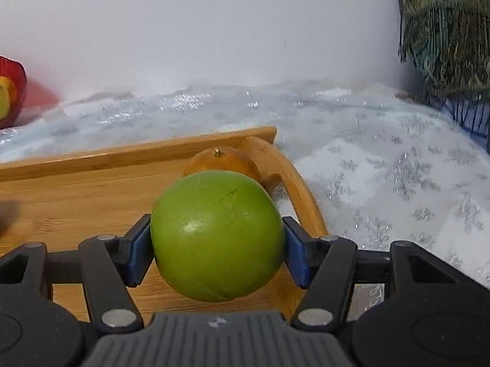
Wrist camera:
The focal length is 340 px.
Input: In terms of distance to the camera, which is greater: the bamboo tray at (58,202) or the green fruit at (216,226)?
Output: My answer is the bamboo tray.
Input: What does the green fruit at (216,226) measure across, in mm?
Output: Approximately 47 millimeters.
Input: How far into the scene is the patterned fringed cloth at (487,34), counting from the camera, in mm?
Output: Its depth is about 419 millimeters.
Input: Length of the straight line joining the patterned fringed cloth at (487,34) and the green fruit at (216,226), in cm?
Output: About 59.4 centimeters, straight-line.
